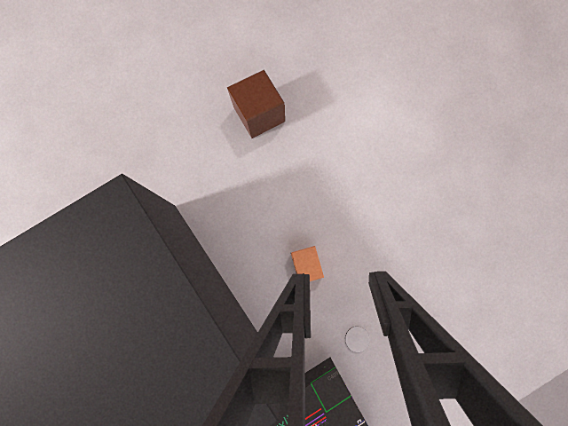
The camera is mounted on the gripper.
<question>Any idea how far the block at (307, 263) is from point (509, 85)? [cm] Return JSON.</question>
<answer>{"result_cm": 28.1}</answer>
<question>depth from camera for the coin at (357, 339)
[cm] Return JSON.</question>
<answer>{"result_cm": 26.9}</answer>
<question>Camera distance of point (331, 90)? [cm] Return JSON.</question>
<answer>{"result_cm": 31.8}</answer>
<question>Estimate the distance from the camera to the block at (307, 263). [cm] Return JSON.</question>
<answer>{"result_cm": 26.7}</answer>
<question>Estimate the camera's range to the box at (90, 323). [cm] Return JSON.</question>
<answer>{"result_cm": 18.9}</answer>
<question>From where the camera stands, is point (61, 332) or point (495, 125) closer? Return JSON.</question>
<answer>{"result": "point (61, 332)"}</answer>
